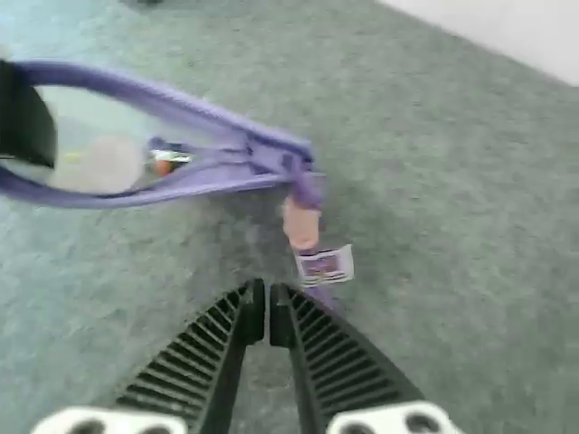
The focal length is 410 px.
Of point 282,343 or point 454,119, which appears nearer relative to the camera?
point 282,343

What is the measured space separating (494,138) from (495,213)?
0.234 ft

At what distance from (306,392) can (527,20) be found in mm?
410

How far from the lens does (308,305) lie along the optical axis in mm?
119

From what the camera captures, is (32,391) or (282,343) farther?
(32,391)

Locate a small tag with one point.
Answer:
[323, 265]

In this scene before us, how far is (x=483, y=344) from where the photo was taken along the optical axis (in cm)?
26.9

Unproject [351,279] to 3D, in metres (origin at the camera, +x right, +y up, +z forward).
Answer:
(0.037, -0.044, 0.288)

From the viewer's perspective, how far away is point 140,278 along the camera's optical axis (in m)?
0.288

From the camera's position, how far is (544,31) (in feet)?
1.200

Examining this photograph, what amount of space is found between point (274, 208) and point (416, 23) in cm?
24.4

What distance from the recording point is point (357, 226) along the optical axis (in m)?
0.306

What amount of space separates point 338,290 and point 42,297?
204mm

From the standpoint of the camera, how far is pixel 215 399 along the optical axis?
3.35 inches

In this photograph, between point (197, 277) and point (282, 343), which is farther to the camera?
point (197, 277)

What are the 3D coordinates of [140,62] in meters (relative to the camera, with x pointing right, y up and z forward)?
(-0.145, 0.143, 0.378)

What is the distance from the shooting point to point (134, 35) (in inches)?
15.51

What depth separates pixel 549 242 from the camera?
30.1 centimetres
